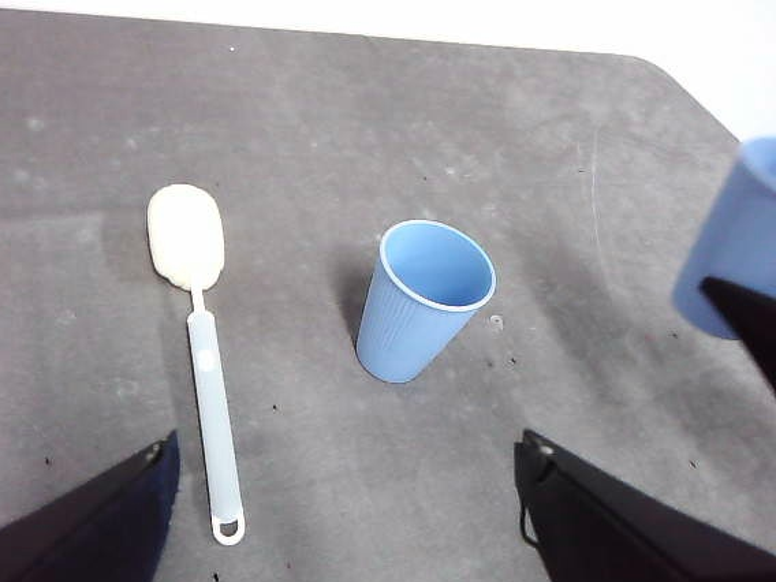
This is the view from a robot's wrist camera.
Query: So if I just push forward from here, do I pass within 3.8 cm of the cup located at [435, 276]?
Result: No
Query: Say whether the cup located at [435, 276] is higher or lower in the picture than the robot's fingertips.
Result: Higher
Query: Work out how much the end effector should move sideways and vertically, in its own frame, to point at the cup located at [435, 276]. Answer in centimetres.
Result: Right 6.4 cm / down 5.4 cm
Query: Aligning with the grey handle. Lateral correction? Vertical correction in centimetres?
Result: Left 7.9 cm / down 14.8 cm
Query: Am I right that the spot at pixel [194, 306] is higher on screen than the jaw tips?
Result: Yes
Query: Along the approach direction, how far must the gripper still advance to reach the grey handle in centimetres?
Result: 21.8 cm
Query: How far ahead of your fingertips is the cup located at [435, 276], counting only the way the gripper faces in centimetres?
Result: 33.2 cm
